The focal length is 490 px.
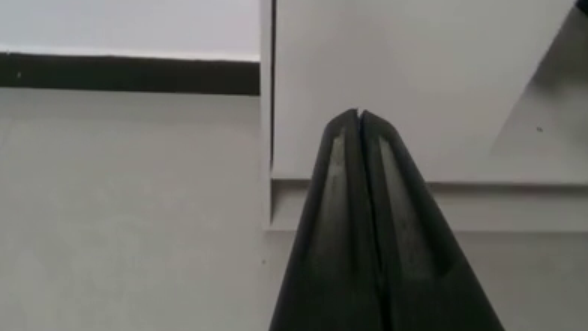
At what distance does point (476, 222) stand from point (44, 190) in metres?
0.496

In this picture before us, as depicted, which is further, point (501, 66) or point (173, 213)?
point (173, 213)

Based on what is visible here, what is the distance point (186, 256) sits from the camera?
53.4 centimetres

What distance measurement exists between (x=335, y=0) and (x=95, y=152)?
1.308 feet

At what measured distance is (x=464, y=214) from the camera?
0.568 metres

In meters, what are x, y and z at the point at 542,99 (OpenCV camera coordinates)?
(0.277, -0.074, 0.529)

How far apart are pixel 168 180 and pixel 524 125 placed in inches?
15.84

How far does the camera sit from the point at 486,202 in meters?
0.574

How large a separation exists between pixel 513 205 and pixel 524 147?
0.351 ft

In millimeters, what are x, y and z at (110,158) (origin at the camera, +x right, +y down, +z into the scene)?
(-217, -10, 593)

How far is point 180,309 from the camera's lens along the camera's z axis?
504mm

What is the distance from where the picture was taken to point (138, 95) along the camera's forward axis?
644 millimetres

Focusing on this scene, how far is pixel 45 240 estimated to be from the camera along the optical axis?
0.536m

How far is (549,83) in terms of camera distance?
1.777ft

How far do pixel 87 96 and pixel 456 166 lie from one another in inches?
18.23

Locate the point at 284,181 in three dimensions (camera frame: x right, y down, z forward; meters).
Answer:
(-0.010, 0.018, 0.554)

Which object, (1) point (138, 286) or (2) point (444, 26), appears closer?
(2) point (444, 26)

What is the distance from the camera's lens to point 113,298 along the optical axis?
0.506 metres

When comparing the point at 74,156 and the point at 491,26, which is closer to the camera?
the point at 491,26

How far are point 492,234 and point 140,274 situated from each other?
0.401 meters

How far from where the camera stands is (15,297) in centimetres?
50.3
